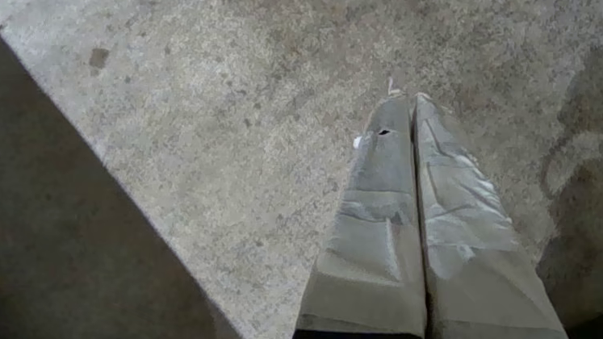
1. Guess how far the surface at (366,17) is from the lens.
50.7 cm.
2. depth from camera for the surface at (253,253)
56.7 cm.
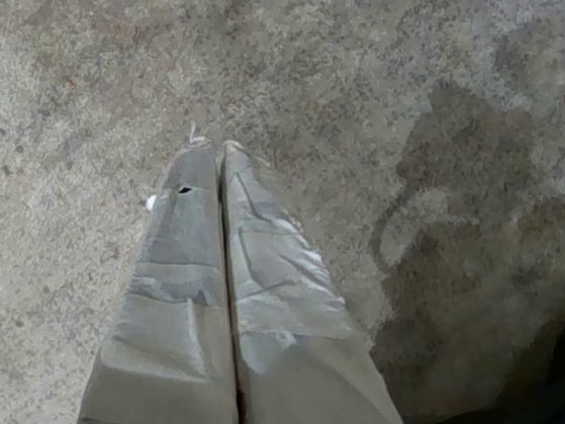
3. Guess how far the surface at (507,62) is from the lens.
54.8 cm.
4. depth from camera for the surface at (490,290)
57.5 cm.
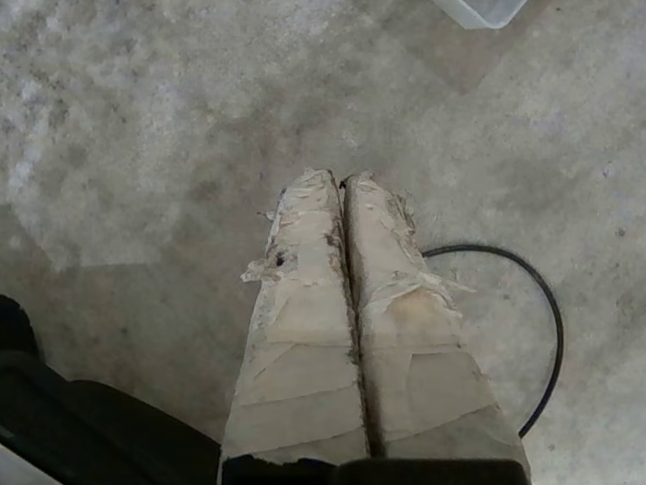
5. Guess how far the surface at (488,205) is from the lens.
51.8 cm.
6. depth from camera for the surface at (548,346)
54.2 cm.
